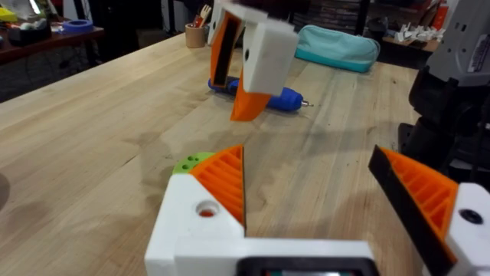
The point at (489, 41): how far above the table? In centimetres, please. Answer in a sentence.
It's 21.3 centimeters up.
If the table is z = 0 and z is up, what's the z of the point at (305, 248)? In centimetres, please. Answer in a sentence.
Its height is 22.0 centimeters.
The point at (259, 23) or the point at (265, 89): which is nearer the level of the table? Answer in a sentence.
It's the point at (265, 89).
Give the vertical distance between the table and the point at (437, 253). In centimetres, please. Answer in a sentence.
Its height is 20.6 centimeters.
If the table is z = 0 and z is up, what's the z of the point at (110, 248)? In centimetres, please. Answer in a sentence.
Its height is 0.0 centimeters.
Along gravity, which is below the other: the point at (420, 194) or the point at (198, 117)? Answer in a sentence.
It's the point at (198, 117).
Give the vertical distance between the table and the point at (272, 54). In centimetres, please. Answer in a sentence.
Its height is 21.5 centimeters.
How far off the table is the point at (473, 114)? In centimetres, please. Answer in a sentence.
Its height is 13.0 centimeters.
